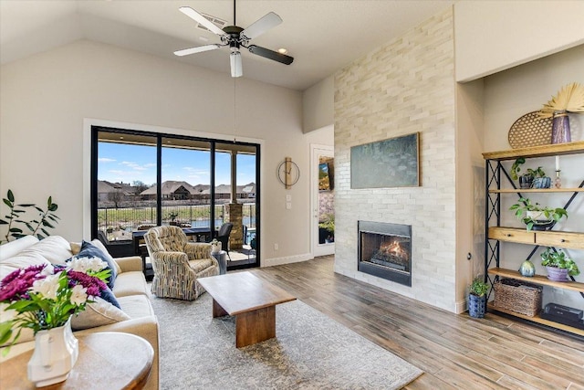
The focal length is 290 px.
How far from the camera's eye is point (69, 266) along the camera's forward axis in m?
1.39

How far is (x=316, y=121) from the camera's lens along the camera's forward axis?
5.86m

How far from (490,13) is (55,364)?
14.6 feet

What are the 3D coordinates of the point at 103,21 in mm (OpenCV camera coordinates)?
(-2412, -2219, 3680)

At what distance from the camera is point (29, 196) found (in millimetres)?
3791

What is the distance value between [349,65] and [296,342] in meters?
4.29

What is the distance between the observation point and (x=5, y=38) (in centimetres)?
316

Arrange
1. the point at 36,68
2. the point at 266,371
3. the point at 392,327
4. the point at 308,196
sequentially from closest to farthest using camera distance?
the point at 266,371 → the point at 392,327 → the point at 36,68 → the point at 308,196

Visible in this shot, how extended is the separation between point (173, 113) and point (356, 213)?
3.46 m

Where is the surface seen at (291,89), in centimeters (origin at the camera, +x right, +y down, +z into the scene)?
(-1, -221, 607)

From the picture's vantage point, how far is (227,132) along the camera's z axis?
5.32 m

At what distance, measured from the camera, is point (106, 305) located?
1.76 metres

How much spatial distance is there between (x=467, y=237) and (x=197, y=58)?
15.6ft

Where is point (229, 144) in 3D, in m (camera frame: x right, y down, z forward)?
(-1.19, -0.96, 5.48)

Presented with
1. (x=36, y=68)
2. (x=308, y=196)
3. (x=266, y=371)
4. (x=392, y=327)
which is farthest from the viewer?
(x=308, y=196)

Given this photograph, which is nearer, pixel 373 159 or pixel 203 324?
pixel 203 324

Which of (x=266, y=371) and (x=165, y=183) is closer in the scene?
(x=266, y=371)

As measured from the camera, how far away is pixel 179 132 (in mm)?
4867

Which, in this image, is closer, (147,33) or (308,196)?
(147,33)

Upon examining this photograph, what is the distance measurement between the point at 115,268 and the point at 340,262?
339cm

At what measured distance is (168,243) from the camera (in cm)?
418

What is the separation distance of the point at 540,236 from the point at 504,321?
100 cm

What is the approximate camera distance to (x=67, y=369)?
1.17 meters
